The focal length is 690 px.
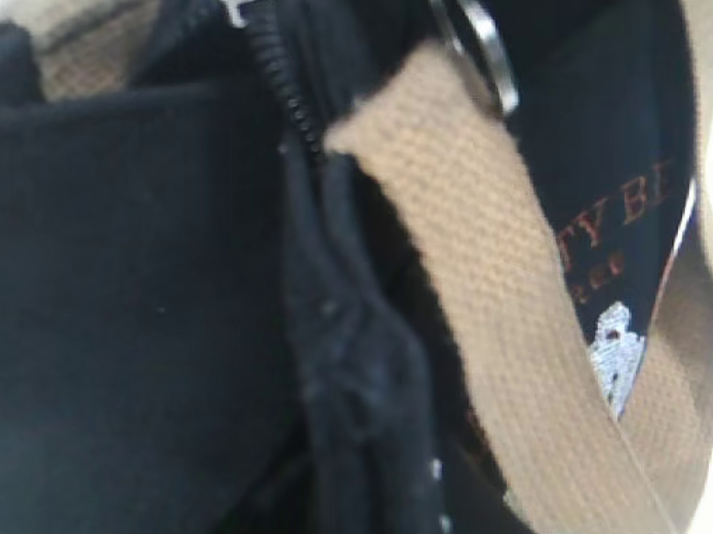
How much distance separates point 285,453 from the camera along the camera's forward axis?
3.79 inches

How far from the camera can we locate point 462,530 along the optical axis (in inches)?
3.06

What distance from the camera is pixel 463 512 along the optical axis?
8.2 cm

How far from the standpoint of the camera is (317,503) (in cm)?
8.3

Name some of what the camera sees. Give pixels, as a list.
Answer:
- zipper [278,74]

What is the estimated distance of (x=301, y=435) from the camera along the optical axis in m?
0.101

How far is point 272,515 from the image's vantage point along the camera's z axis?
0.080m
